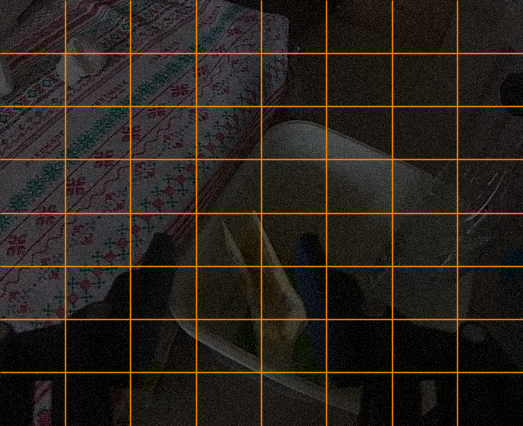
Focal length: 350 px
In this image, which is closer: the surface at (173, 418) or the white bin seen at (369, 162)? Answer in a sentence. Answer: That would be the white bin seen at (369, 162).
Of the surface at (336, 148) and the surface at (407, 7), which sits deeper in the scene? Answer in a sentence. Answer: I'd go with the surface at (407, 7).
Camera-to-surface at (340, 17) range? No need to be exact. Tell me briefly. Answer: 38 inches from the camera.
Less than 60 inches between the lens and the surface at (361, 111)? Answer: yes
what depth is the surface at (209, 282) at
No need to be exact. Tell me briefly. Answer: 12 inches from the camera.
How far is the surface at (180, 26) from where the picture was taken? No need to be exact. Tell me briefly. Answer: 12 inches from the camera.
